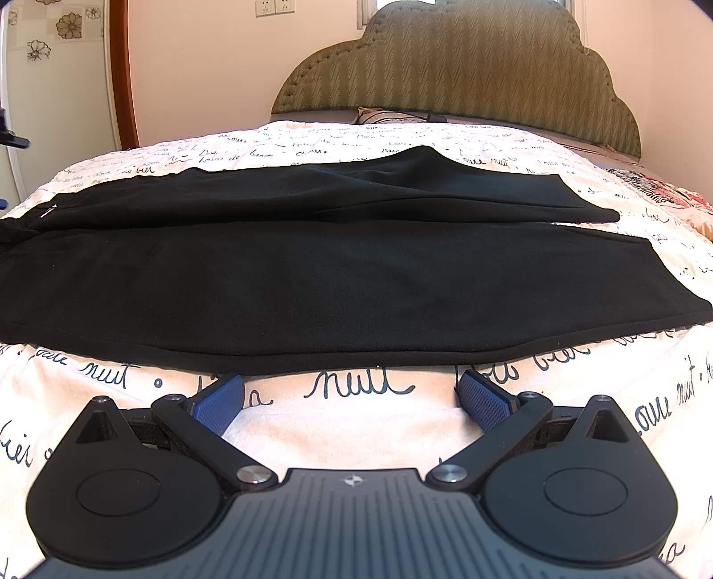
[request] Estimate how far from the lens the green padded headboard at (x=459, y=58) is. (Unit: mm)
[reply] 1171 millimeters
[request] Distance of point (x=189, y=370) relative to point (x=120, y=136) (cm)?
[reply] 178.8 centimeters
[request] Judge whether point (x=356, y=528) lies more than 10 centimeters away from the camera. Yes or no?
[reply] No
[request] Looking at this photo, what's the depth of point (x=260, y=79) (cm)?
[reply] 125.2 centimeters
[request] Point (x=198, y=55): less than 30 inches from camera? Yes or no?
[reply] No
